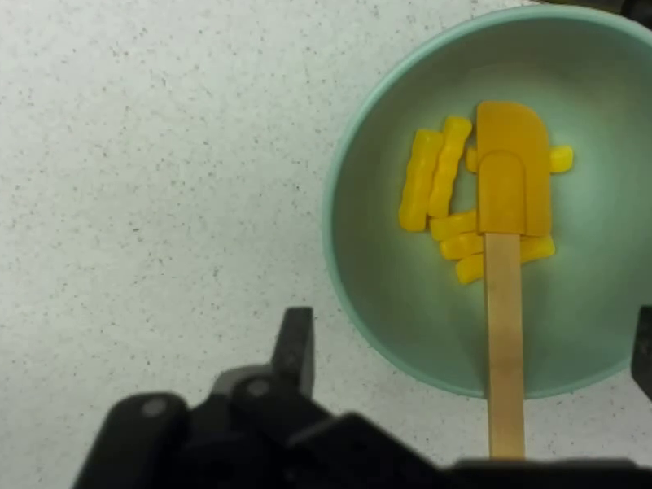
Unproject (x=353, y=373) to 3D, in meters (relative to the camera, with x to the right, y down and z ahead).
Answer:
(0.018, 0.081, 0.376)

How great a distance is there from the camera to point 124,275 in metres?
0.360

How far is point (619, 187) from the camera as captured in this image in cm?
30.0

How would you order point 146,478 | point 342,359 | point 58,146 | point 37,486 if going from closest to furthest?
point 146,478
point 58,146
point 342,359
point 37,486

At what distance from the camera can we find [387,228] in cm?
31.1

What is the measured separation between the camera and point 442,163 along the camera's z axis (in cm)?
30.8

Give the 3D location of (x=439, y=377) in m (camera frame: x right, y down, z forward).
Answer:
(0.052, 0.062, 0.272)

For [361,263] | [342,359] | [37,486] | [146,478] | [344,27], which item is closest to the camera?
[146,478]

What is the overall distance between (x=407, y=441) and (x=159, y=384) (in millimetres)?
165

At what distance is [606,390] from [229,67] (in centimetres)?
29.5

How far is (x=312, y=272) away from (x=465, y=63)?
6.01 inches

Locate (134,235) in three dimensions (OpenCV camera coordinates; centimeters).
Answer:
(-11.0, -0.5, 35.1)

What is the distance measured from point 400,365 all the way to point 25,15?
0.256 meters

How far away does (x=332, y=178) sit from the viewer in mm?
241

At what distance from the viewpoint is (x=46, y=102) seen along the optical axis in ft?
1.070

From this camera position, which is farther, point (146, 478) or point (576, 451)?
point (576, 451)

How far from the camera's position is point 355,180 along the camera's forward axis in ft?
0.868

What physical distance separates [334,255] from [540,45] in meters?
0.122

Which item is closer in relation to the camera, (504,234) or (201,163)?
(504,234)

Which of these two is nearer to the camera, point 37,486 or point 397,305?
point 397,305

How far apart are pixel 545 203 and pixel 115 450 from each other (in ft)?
0.836

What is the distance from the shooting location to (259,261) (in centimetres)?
35.4

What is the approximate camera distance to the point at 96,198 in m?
0.344
